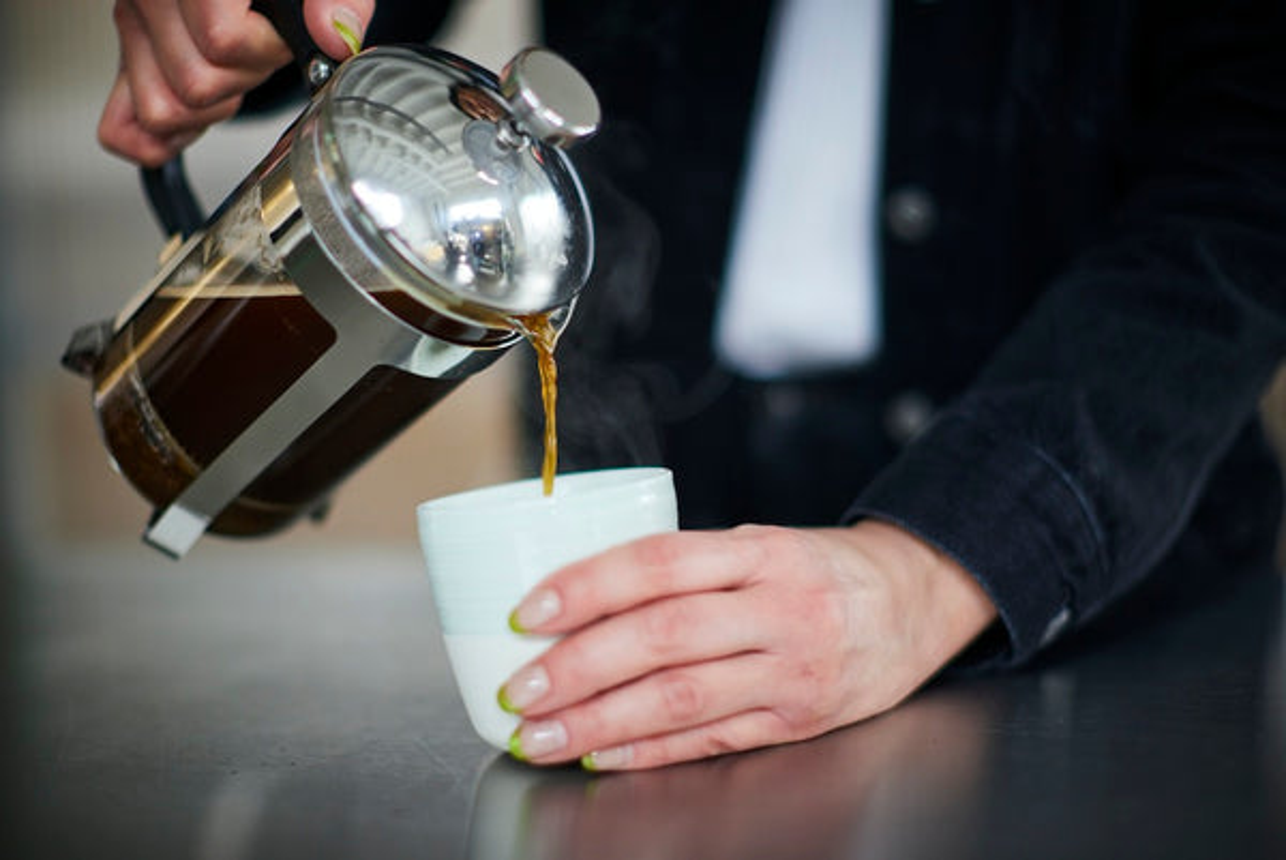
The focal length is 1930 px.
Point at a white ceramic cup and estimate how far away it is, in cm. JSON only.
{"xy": [517, 558], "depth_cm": 61.2}
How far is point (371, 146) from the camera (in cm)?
61.5
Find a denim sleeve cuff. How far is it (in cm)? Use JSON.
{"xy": [995, 528], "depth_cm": 72.8}
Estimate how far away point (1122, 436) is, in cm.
77.3
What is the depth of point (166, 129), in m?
0.799
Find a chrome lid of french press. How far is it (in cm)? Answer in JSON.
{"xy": [455, 179], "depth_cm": 62.1}
